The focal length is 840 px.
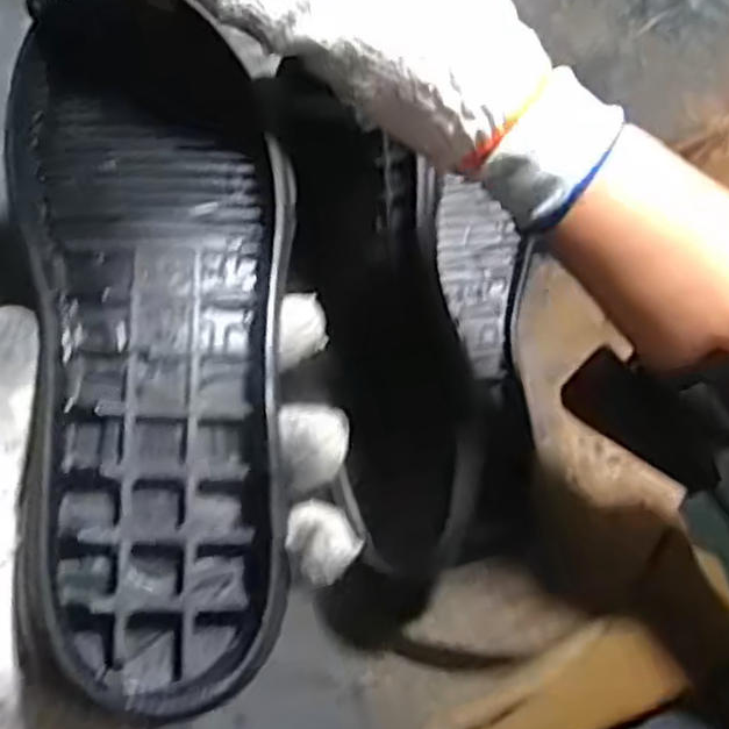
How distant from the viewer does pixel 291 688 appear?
47.3 centimetres

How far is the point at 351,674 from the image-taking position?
489mm

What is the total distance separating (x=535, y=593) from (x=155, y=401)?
274 millimetres

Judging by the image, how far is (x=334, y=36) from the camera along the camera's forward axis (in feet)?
0.89

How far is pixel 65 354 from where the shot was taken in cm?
27.2

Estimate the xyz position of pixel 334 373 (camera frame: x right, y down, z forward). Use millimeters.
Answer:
(-19, 4, 476)

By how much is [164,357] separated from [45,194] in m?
0.08

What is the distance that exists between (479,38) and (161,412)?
17.0 centimetres

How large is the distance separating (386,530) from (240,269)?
21.1 centimetres

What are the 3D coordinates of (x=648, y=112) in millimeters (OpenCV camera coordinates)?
(176, -160, 530)

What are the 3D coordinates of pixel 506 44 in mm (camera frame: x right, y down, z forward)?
(50, -116, 300)

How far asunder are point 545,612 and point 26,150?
0.34m

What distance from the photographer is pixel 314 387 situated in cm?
47.8

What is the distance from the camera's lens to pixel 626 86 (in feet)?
1.74

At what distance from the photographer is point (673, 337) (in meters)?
0.32

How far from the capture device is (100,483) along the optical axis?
0.27 m

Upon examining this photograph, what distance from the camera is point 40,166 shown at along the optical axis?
298mm
